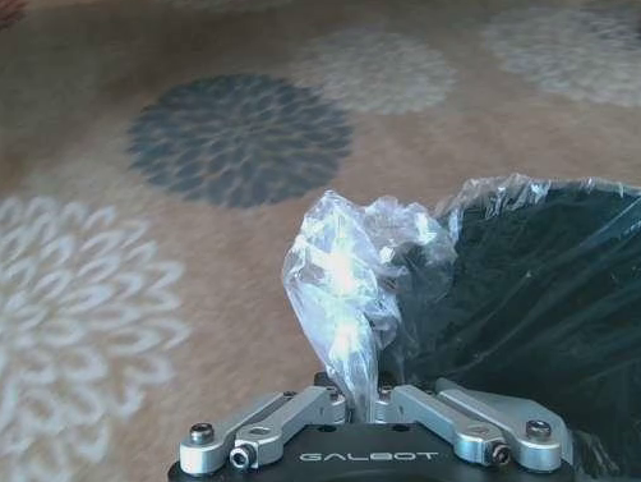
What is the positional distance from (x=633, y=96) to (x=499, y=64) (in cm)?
27.6

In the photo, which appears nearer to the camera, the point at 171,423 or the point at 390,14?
the point at 171,423

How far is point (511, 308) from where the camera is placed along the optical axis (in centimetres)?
22.8

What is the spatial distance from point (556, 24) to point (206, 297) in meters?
1.106

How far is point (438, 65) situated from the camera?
1061 mm

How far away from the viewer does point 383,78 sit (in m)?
1.012

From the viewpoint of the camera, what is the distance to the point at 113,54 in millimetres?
1013

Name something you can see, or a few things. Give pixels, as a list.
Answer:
- bin [580, 322]

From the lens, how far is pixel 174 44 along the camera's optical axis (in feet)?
3.465

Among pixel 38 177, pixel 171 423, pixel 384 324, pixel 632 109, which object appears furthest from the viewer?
pixel 632 109

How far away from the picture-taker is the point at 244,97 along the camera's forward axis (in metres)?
0.937

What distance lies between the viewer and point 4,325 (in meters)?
0.586

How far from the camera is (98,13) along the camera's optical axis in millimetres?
1126

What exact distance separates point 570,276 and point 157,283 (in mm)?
525

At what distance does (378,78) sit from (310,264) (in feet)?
2.922

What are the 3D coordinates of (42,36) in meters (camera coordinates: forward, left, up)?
(1.045, 0.566, 0.416)

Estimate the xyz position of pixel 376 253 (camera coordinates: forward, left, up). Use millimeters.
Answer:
(186, -21, -5)

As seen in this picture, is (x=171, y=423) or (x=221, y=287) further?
(x=221, y=287)
